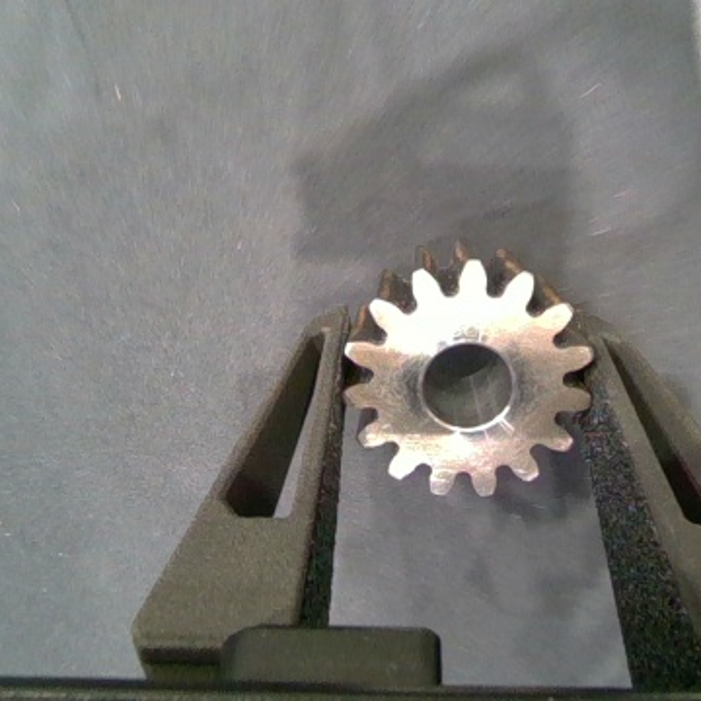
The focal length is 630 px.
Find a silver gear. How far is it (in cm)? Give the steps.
Location: (468, 392)
Edges: (429, 463), (515, 263)
Span in pixels = √((515 − 429)² + (463 − 263)²) = 218 px
True span ≈ 3.8 cm
Depth = focal length × true span ÷ span in pixels = 630 × 3.8 ÷ 218 = 11.0 cm
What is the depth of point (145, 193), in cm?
14.7
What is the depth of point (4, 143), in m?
0.144
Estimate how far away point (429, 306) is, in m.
0.101
